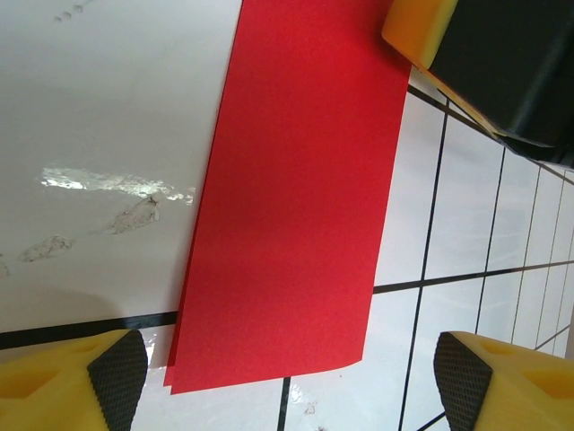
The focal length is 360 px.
Is the red paper at x=278, y=294 at a distance of less than 8 cm from the tips of the gripper fingers? Reply YES or NO.
YES
